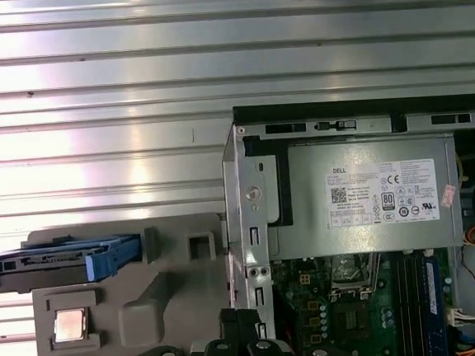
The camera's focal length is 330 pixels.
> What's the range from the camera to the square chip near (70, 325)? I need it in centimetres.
35.3 centimetres
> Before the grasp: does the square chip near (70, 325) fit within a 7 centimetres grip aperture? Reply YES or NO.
YES
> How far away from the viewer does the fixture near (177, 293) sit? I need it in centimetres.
36.8 centimetres
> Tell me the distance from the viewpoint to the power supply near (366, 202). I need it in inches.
8.8 inches
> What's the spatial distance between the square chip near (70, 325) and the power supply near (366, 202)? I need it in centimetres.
32.2 centimetres
